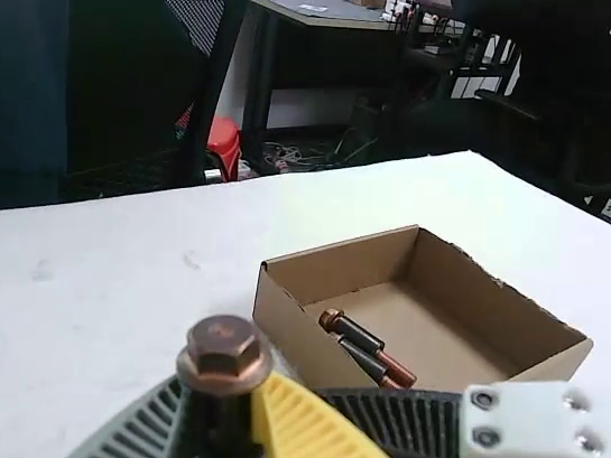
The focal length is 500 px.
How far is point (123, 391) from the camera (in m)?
0.368
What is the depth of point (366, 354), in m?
0.396
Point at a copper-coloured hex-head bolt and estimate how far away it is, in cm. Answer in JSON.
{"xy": [225, 361], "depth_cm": 11.2}
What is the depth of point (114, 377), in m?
0.377
